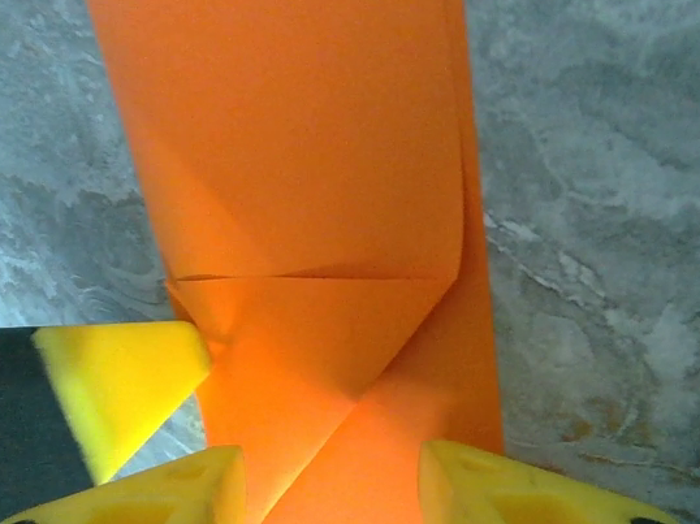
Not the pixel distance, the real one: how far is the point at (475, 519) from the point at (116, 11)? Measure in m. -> 0.134 metres
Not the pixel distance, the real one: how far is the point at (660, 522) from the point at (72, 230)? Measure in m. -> 0.190 metres
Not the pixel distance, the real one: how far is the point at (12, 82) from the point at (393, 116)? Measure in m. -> 0.168 metres
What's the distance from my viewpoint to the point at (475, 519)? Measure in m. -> 0.064 metres
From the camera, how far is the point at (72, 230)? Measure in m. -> 0.183 metres
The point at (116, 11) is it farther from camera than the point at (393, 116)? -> Yep
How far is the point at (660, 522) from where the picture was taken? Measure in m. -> 0.063 metres
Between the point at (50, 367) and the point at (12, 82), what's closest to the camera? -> The point at (50, 367)
